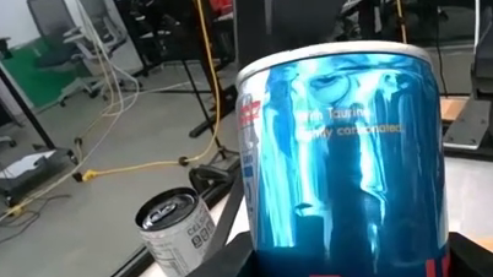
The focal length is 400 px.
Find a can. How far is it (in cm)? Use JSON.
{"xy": [339, 103], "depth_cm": 8.2}
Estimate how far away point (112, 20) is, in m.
4.494
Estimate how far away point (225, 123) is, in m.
3.111
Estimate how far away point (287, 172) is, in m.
0.086
